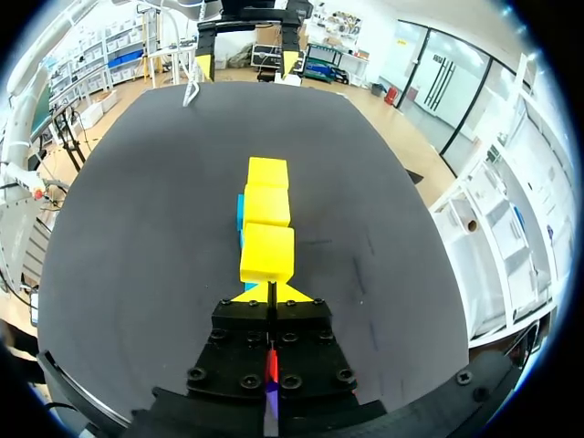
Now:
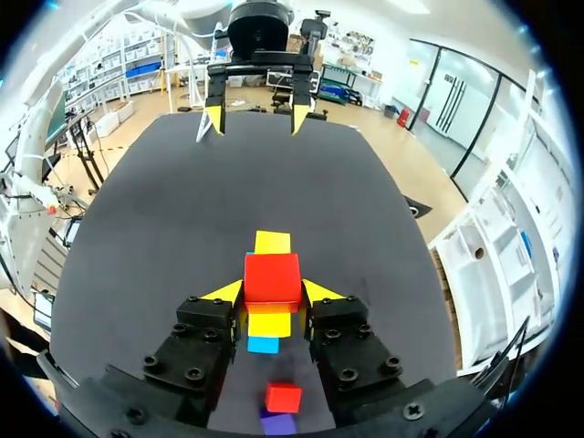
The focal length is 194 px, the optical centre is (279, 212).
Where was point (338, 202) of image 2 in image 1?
[332, 156]
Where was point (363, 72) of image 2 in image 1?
[350, 51]
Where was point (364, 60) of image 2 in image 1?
[351, 40]
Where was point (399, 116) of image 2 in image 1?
[386, 94]
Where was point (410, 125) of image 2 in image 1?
[397, 103]
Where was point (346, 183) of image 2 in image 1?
[338, 141]
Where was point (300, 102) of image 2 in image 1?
[289, 49]
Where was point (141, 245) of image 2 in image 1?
[127, 206]
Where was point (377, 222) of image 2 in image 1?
[373, 176]
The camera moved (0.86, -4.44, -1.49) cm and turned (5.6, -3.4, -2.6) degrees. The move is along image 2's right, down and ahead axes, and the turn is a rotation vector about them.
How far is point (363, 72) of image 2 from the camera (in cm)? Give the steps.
Match in image 1: (350, 51)
Lens distortion: too large to triangulate
Depth by eye ≈ 328.6 cm
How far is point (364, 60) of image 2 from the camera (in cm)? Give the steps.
Match in image 1: (351, 40)
Lens distortion: too large to triangulate
Depth by eye ≈ 306.1 cm
